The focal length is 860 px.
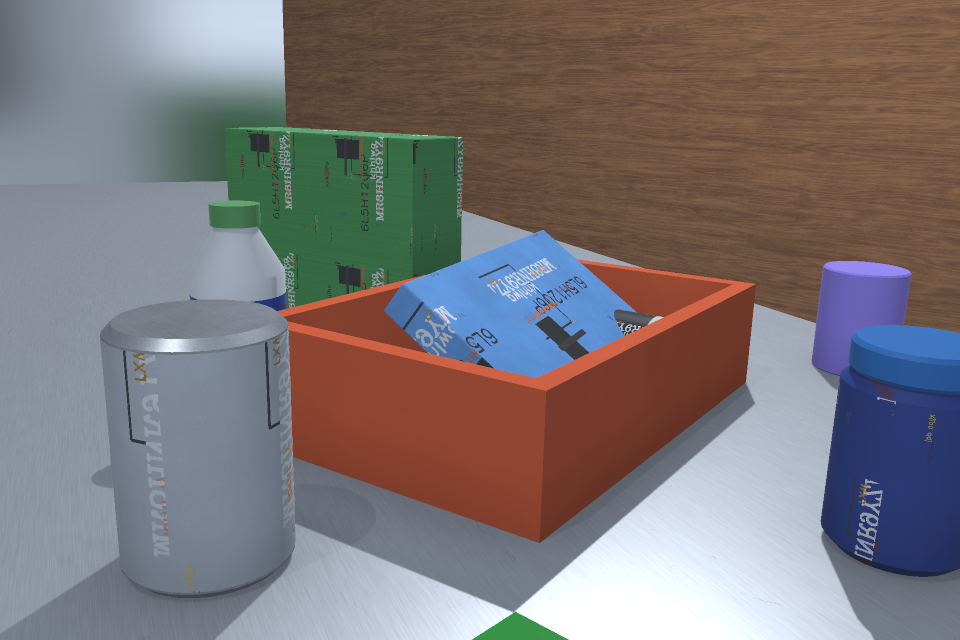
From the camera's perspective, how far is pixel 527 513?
1.327ft

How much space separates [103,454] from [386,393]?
177mm

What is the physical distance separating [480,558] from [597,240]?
4.056m

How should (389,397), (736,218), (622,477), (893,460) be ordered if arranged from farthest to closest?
(736,218) > (622,477) > (389,397) > (893,460)

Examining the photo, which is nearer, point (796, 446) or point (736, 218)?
point (796, 446)

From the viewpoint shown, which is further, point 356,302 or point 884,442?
point 356,302

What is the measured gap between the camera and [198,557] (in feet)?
1.132

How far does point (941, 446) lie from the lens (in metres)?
0.361

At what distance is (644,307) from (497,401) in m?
0.293

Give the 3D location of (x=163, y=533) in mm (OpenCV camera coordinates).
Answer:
(-125, 84, 342)

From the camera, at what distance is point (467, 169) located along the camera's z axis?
483.4 cm

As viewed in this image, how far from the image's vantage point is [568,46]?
4.278m

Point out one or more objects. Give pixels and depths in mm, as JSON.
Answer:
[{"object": "can", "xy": [200, 444], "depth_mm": 334}, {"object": "jar", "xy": [897, 452], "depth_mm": 368}]

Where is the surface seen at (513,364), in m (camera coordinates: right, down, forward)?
(0.019, 0.025, 0.479)

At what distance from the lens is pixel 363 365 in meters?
0.447

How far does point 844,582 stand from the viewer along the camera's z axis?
0.377 m

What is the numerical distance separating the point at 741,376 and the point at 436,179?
269 millimetres

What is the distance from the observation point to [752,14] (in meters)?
3.674
